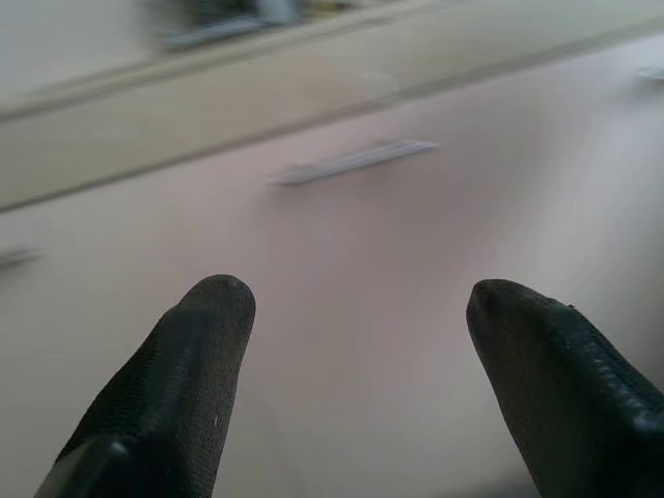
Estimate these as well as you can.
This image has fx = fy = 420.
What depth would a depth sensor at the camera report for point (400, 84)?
399 mm
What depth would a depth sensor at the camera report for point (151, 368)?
63 mm
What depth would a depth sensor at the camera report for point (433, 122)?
422 mm
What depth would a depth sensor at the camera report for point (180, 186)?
393 mm
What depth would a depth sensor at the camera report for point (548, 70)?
433 mm
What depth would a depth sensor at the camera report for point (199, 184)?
396 mm
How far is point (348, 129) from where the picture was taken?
403 mm
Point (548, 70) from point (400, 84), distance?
164 mm
